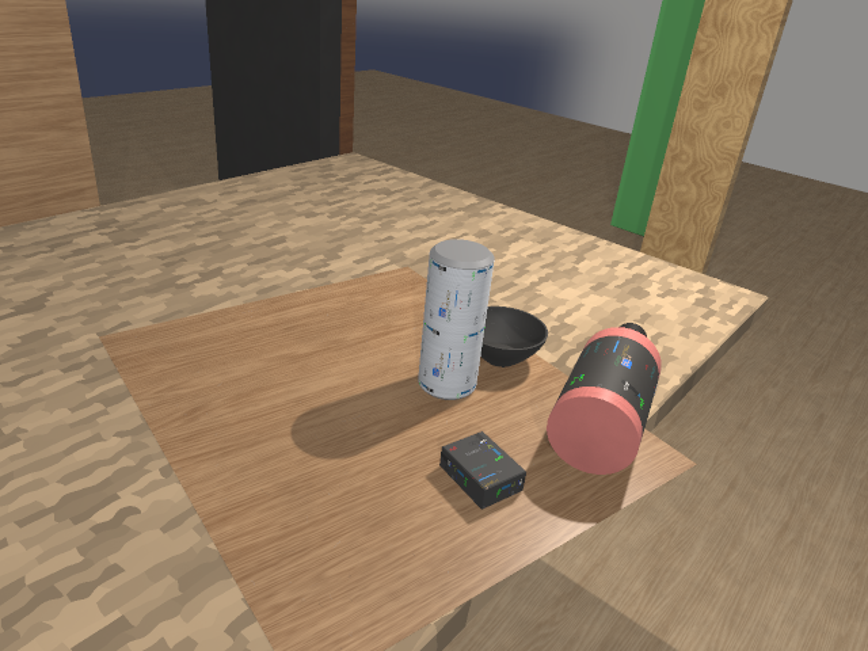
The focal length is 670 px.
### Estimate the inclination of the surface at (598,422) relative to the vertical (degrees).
0

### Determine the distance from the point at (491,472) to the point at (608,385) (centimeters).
11.1

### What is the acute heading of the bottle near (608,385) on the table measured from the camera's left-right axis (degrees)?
66

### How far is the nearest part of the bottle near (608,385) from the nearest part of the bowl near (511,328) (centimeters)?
3.5

